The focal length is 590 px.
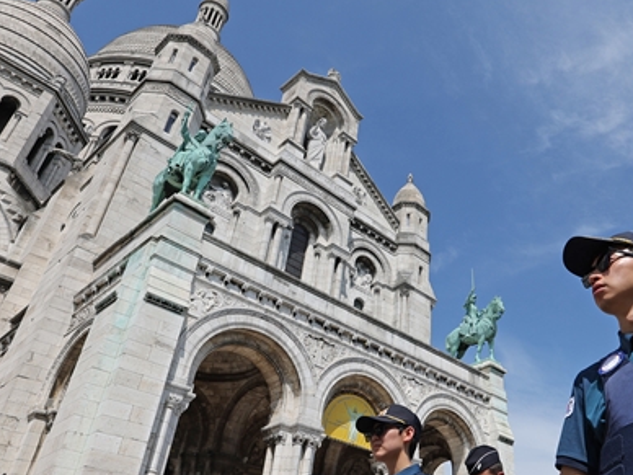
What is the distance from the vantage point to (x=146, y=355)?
1135cm

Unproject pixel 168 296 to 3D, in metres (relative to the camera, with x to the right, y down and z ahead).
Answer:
(-2.85, 1.22, 12.21)

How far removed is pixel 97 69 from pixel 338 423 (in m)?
29.9

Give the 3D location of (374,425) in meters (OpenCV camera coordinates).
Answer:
(0.38, 1.22, 3.72)

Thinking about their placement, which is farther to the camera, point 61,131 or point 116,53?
point 116,53

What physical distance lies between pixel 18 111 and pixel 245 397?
645 inches

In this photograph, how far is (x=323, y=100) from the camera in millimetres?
26884

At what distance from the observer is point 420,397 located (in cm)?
1559

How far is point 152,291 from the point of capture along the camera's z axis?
39.5 ft

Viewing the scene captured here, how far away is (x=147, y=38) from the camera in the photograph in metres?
41.9

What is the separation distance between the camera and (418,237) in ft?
84.4

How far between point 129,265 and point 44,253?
316 inches

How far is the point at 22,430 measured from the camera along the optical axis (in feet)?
41.7

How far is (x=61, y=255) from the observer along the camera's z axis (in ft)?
55.8

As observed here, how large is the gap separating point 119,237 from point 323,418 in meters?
6.78

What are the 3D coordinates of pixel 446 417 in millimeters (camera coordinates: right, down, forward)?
(3755, 5186, 16325)

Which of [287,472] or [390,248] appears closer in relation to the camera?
[287,472]

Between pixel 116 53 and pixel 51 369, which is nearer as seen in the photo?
pixel 51 369

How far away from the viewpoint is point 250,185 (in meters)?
22.1

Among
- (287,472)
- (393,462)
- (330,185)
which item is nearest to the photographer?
(393,462)

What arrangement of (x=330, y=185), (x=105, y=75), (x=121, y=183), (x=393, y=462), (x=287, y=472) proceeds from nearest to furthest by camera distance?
(x=393, y=462), (x=287, y=472), (x=121, y=183), (x=330, y=185), (x=105, y=75)

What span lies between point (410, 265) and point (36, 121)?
52.5 feet

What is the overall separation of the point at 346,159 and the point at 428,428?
42.4ft
